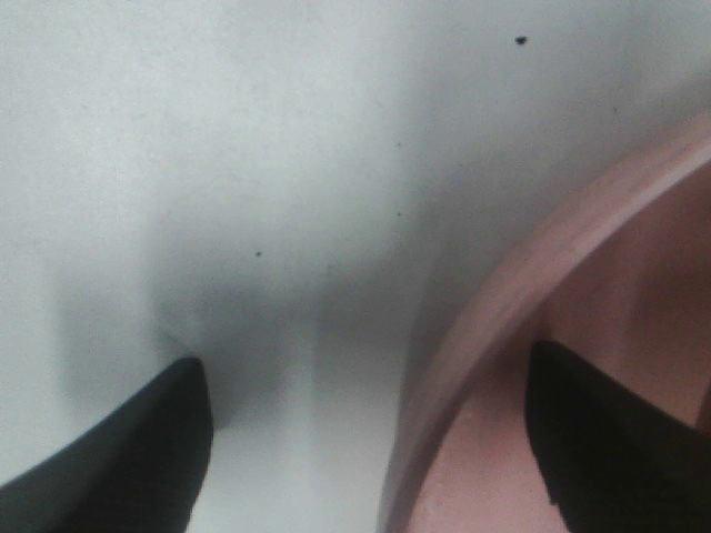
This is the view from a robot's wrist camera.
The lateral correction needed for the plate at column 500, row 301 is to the right.
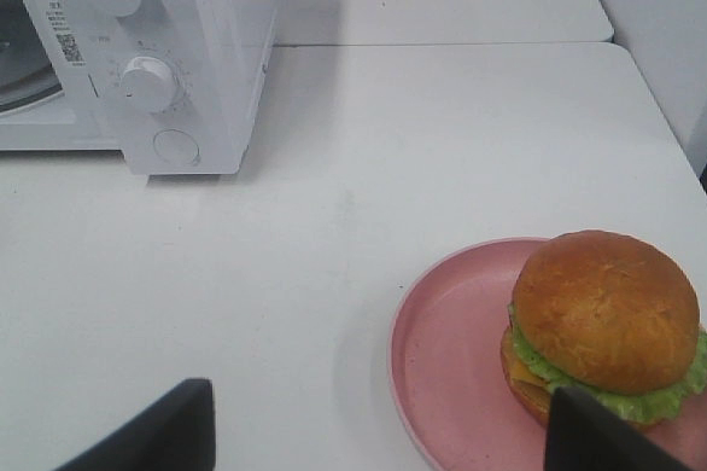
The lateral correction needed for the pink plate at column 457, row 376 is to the right.
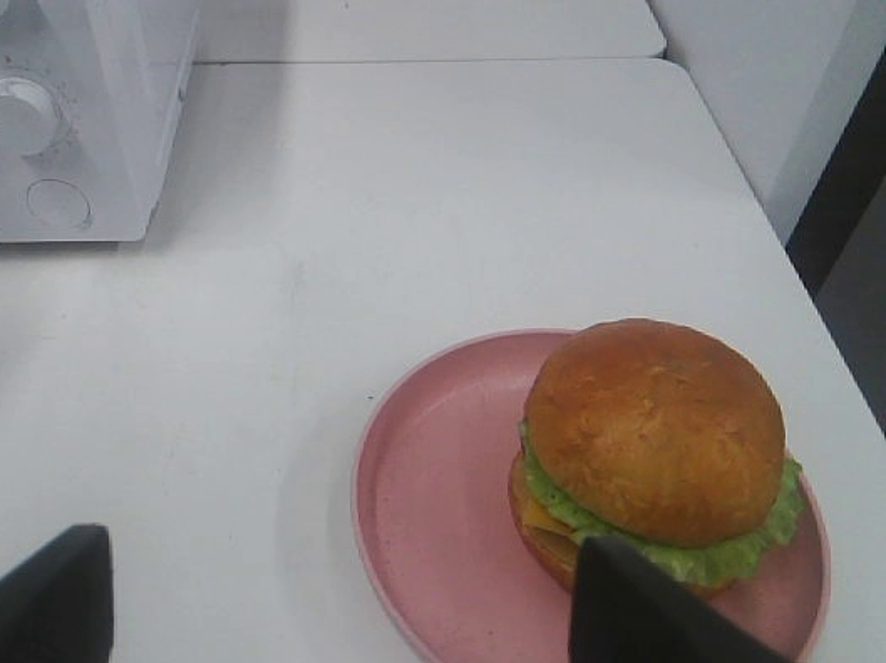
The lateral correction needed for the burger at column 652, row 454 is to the right.
